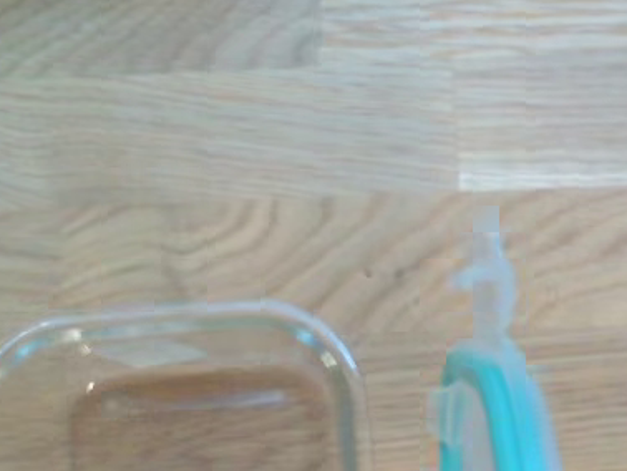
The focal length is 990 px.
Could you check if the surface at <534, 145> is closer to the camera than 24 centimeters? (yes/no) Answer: no
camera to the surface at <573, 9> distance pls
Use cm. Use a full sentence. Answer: The distance between the lens and the surface at <573, 9> is 37.3 centimeters.
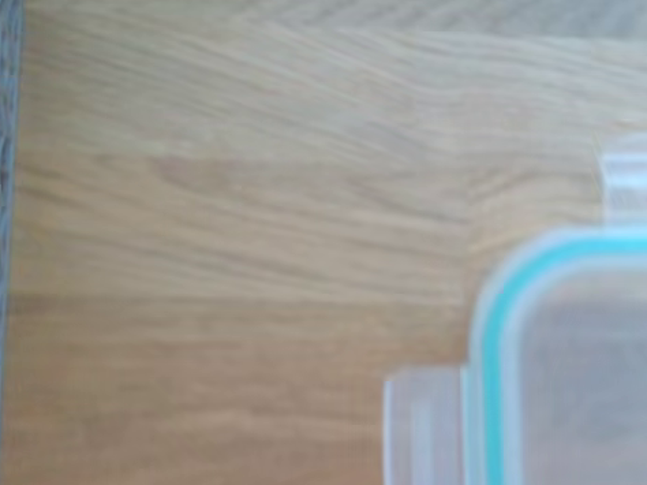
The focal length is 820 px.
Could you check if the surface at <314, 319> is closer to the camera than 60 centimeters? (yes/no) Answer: yes
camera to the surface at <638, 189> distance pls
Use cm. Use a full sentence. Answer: The distance between the lens and the surface at <638, 189> is 29.3 centimeters.
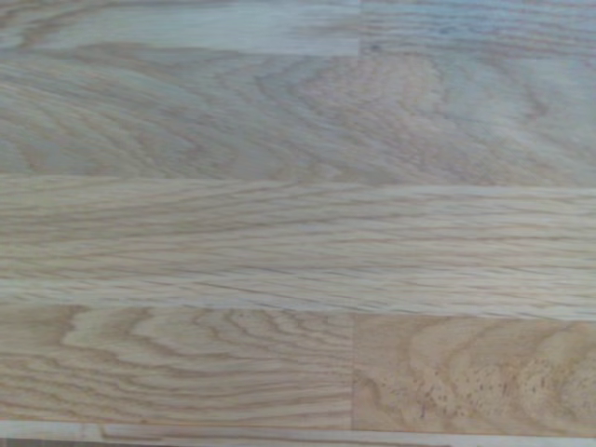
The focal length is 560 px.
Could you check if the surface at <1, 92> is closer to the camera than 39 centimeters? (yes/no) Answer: yes
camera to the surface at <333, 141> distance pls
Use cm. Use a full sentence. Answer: The distance between the lens and the surface at <333, 141> is 20.5 centimeters.
